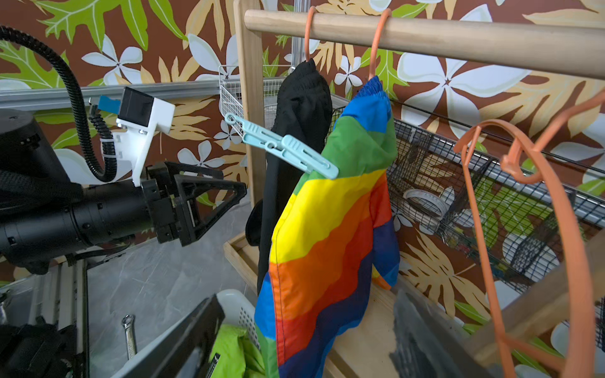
Gripper aimed at the teal clothespin at [286, 147], within 2 centimetres? Answer: No
how far left-right is the hook at [385, 14] relative to the hand
Give it in centimeters. Use a full sentence. Answer: I need to move sideways to line up with the hook at [385, 14], and the move is 8.4 centimetres right.
For the hook at [385, 14], give the up-or-down offset from the gripper's boresight in the wrist image. Give it in centimeters. Use a full sentence. Answer: The TCP, moving up or down in the tool frame to center on the hook at [385, 14], needs to go 14.2 centimetres up.
Distance from the jaw tips to the hook at [385, 14] along the approach axis? Give it in centimeters. Use a full sentence. Answer: Only counting the approach direction, the hook at [385, 14] is forward of the fingertip plane by 22.1 centimetres.
fingertips to the teal clothespin at [286, 147], forward component along the approach axis only? Give it in centimeters. Use a full sentence. Answer: Moving straight along its axis, the tool tip reaches the level of the teal clothespin at [286, 147] after 12.5 centimetres.
